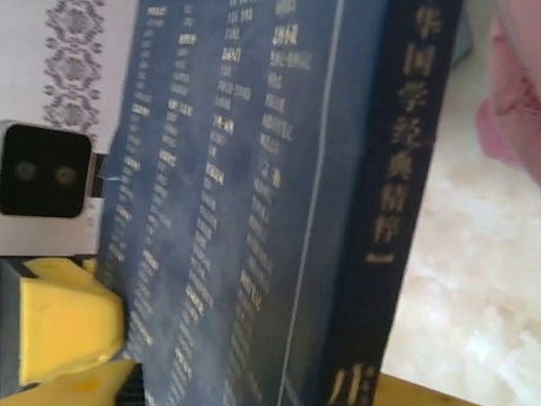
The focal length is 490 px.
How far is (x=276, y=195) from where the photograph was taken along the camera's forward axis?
73 mm

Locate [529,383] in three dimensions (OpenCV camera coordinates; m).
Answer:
(0.121, 0.085, 0.240)

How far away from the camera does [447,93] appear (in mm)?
292

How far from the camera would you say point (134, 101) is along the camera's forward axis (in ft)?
0.50

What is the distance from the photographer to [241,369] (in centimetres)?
7.8

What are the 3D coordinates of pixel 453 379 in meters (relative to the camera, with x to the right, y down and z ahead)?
(0.102, 0.099, 0.283)

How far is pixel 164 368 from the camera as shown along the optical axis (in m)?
0.11

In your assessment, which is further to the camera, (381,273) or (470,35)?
(470,35)

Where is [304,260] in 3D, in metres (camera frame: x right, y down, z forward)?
(0.004, 0.007, 0.064)

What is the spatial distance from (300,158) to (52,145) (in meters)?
0.18

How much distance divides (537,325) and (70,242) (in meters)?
0.22

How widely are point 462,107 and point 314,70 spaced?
242 mm

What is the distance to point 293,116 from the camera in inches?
2.75

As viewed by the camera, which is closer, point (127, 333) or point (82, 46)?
point (127, 333)

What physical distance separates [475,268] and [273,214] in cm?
22.8

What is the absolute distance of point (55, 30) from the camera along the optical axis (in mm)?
593

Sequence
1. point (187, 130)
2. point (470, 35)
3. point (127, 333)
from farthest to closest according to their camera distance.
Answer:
point (470, 35), point (127, 333), point (187, 130)

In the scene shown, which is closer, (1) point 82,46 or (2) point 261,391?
(2) point 261,391

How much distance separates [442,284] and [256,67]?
0.798 feet

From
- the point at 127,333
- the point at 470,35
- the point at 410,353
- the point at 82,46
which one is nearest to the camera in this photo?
the point at 127,333

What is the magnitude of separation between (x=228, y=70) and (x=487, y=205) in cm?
21.1

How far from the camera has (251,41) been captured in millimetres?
85

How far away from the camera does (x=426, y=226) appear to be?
30.7cm
